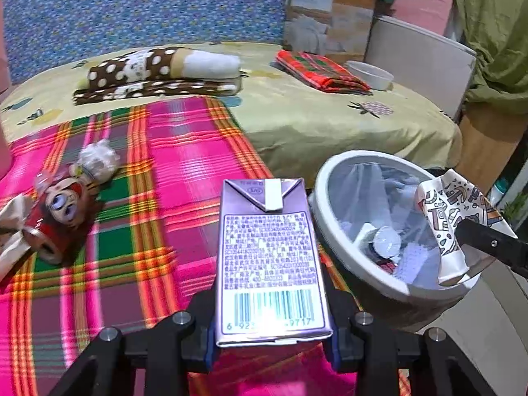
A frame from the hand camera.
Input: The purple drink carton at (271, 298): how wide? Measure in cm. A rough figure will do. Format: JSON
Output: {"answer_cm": 3}
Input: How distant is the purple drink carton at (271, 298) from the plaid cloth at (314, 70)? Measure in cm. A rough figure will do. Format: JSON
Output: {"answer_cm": 93}
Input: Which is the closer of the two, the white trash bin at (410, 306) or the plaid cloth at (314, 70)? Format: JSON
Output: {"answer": "white trash bin"}
